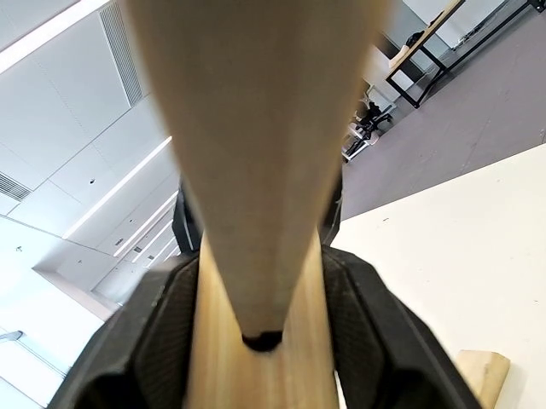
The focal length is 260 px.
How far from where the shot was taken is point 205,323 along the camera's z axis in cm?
7.2

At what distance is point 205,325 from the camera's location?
7.2 cm

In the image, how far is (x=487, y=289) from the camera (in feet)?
1.010

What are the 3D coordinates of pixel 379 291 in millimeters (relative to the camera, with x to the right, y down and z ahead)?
(28, 16, 64)

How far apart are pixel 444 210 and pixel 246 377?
53.3 cm

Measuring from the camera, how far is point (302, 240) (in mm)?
46

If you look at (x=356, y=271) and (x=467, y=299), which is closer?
(x=356, y=271)

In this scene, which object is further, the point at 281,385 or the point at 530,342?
the point at 530,342

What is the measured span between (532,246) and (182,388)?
0.397 m

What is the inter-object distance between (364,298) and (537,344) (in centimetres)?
29.1

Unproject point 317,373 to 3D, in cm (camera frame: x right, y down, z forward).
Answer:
(1.3, 3.8, 6.8)

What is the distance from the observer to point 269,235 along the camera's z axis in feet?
0.143

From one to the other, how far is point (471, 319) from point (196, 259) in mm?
353

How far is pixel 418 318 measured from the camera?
60 millimetres

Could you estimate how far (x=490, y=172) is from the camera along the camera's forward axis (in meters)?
0.442

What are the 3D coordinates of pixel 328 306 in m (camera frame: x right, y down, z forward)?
(0.018, 0.023, 0.077)

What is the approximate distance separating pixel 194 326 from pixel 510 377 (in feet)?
1.009

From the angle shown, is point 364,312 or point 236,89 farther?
point 364,312

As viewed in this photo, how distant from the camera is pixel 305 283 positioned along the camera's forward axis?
0.077m

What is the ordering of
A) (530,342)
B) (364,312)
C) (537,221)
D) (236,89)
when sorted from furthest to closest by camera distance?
(537,221), (530,342), (364,312), (236,89)

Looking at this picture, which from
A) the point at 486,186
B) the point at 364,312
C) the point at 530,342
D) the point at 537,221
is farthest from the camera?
the point at 486,186

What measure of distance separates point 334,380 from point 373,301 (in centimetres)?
2.7

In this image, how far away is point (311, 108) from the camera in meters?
0.035
